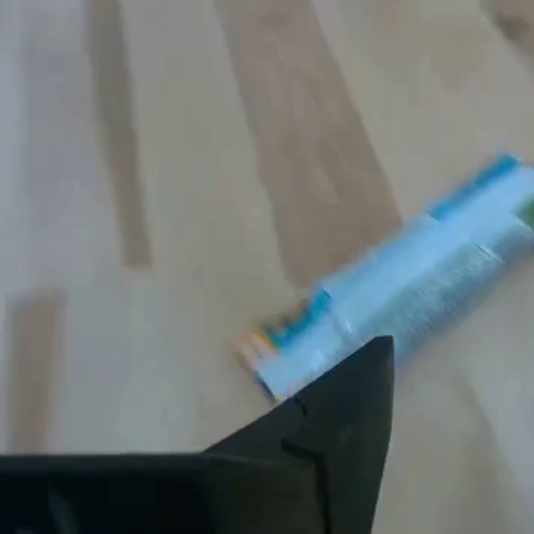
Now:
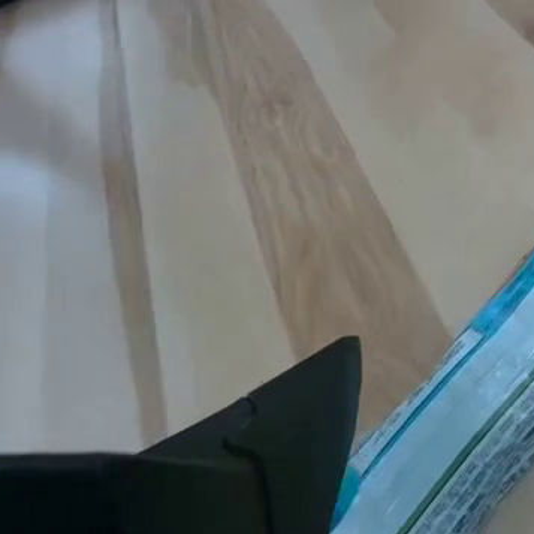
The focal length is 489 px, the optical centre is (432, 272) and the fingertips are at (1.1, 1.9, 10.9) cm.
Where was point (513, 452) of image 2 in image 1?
[450, 295]
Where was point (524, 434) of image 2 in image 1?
[459, 284]
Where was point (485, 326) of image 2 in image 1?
[436, 213]
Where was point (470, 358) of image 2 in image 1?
[427, 232]
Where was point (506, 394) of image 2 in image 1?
[449, 257]
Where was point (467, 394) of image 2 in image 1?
[421, 252]
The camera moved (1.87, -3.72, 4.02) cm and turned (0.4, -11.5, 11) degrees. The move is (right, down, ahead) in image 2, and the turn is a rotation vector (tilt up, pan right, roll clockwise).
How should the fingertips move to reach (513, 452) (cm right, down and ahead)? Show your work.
Match in image 1: (450, 295)
Lens distortion: small
Corrected for the turn = (450, 295) rotated by (-0.4, 11.5, -11) degrees = (554, 286)
Parallax in y = 286 - 452 = -166 px
Pixels from centre = 286 - 272 = 14 px
Depth = (focal length × move down - pixels from centre × move ahead) / parallax = (489 × (-3.72) - 14 × 4.02) / (-166) = (-1819.08 - 56.28) / (-166) = -1875.36 / (-166) = 11.3 cm
Right of the camera = (x - centre x) × depth / focal length = (513 - 432) × 11.3 / 489 = 1.9 cm
Down from the camera = (y - centre y) × depth / focal length = (452 - 272) × 11.3 / 489 = 4.2 cm
Offset = (right, down, depth) - fingertips = (1.9, 4.2, 11.3) - (1.1, 1.9, 10.9) = (0.8, 2.3, 0.4) cm
Would closing now pinch that exact spot? no
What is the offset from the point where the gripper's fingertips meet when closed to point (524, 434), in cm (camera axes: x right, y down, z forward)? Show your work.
Match in image 1: (459, 284)
Lens distortion: small
Corrected for the turn = (459, 284) rotated by (-0.4, 11.5, -11) degrees = (562, 273)
Parallax in y = 273 - 434 = -161 px
Pixels from centre = 273 - 272 = 1 px
Depth = (focal length × move down - pixels from centre × move ahead) / parallax = (489 × (-3.72) - 1 × 4.02) / (-161) = (-1819.08 - 4.02) / (-161) = -1823.1 / (-161) = 11.3 cm
Right of the camera = (x - centre x) × depth / focal length = (524 - 432) × 11.3 / 489 = 2.1 cm
Down from the camera = (y - centre y) × depth / focal length = (434 - 272) × 11.3 / 489 = 3.7 cm
Offset = (right, down, depth) - fingertips = (2.1, 3.7, 11.3) - (1.1, 1.9, 10.9) = (1.0, 1.8, 0.4) cm
Would closing now pinch that exact spot? no
